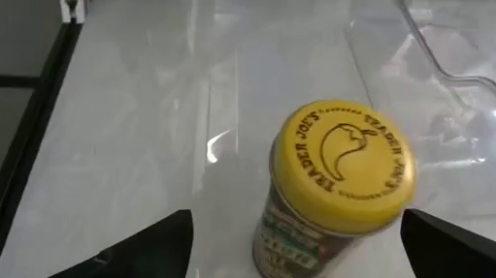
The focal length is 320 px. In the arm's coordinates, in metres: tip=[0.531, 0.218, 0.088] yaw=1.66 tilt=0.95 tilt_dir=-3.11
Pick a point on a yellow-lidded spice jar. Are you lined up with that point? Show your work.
Yellow-lidded spice jar: at (340, 189)
Spot straight below the gripper: (304, 227)
Gap right in the image ~ 0.007 m
Gap up in the image ~ 0.003 m
Image right, in the arm's axes = (cos(yaw), sin(yaw)) = (cos(1.66), sin(1.66)) = (-0.089, 0.996)
Image up, in the arm's axes = (-sin(yaw), cos(yaw)) = (-0.996, -0.089)
Move = gap right * image right + gap up * image up = 0.007 * (-0.089, 0.996) + 0.003 * (-0.996, -0.089) = (-0.004, 0.007) m
Target = tip + move = (0.531, 0.218) + (-0.004, 0.007) = (0.527, 0.225) m
Length of the move = sqrt((-0.004)**2 + 0.007**2) = 0.008 m
Lined up (within 0.02 m)? 0.008 < 0.02, so yes
